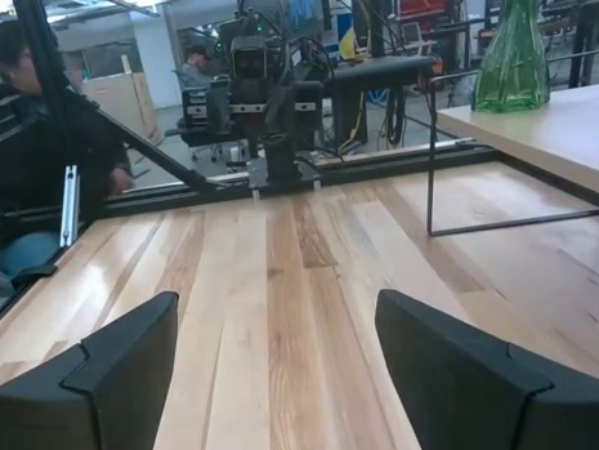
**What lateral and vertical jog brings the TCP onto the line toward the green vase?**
right by 237 millimeters and up by 57 millimeters

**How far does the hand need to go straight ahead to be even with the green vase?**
306 millimeters

